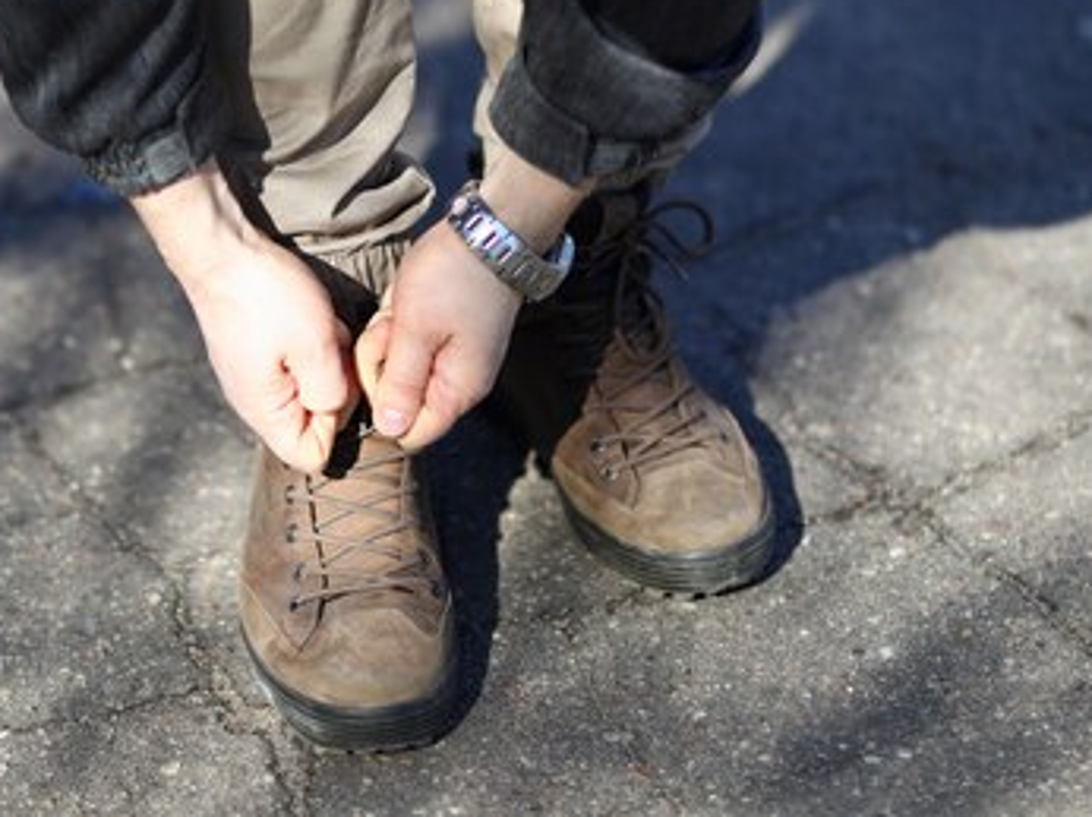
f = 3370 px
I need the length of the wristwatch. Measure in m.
Approx. 0.07 m.
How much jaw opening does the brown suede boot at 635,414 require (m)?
Approx. 0.11 m.
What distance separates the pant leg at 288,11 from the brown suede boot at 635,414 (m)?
Approx. 0.34 m.
